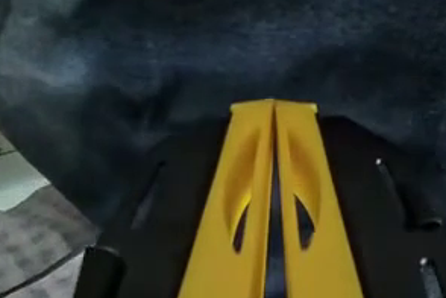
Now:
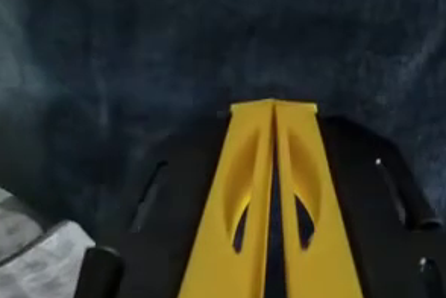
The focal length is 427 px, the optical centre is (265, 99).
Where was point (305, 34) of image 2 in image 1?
[387, 81]
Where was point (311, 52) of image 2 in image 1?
[391, 101]
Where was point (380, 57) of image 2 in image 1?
out of view
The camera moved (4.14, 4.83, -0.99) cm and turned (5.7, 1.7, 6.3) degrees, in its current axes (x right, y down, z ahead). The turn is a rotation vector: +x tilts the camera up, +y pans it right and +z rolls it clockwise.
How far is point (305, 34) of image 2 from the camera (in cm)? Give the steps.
In image 1: (387, 81)
Lens distortion: small
Without the rotation = (387, 81) rotated by (-5.7, -1.7, -6.3) degrees = (373, 111)
Shift in y = 111 − 34 = 77 px
Pixels from centre = 111 − 99 = 12 px
Depth = (focal length × move down − pixels from centre × move ahead) / shift = (427 × 4.83 − 12 × (-0.99)) / 77 = (2062.41 − (-11.88)) / 77 = 2074.29 / 77 = 26.9 cm
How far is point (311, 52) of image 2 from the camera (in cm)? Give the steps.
In image 1: (391, 101)
Lens distortion: small
Without the rotation = (391, 101) rotated by (-5.7, -1.7, -6.3) degrees = (380, 130)
Shift in y = 130 − 52 = 78 px
Pixels from centre = 130 − 99 = 31 px
Depth = (focal length × move down − pixels from centre × move ahead) / shift = (427 × 4.83 − 31 × (-0.99)) / 78 = (2062.41 − (-30.69)) / 78 = 2093.1 / 78 = 26.8 cm
